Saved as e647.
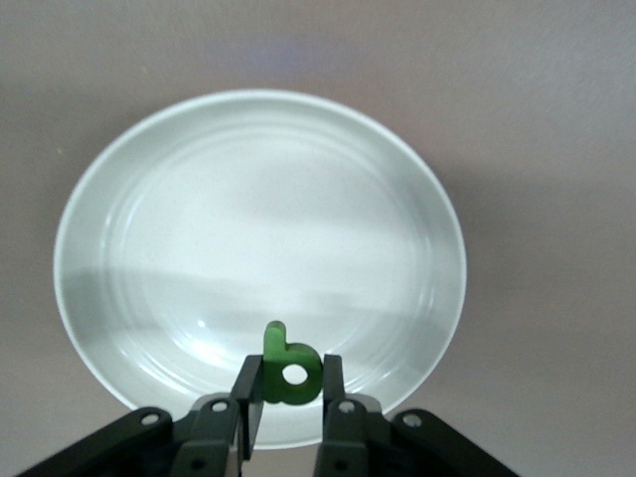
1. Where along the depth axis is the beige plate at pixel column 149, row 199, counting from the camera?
Approximately 18.4cm
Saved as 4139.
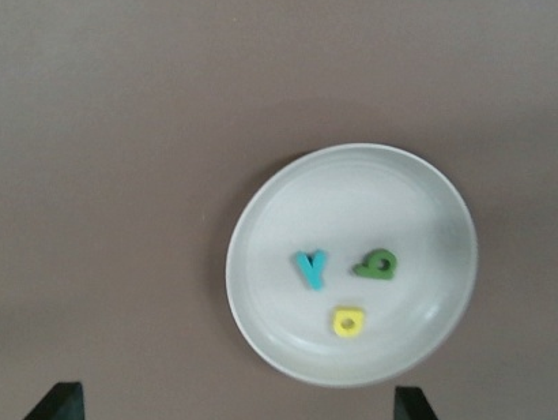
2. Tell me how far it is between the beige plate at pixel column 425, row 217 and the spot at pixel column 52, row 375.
Approximately 32.9cm
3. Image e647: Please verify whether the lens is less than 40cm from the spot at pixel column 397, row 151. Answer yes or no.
Yes
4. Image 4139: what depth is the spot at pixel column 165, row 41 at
Approximately 37.3cm
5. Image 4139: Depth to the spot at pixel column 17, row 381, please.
Approximately 42.8cm
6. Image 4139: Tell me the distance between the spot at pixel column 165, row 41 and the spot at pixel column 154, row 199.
Approximately 11.6cm
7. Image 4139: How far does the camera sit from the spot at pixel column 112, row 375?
Approximately 43.6cm
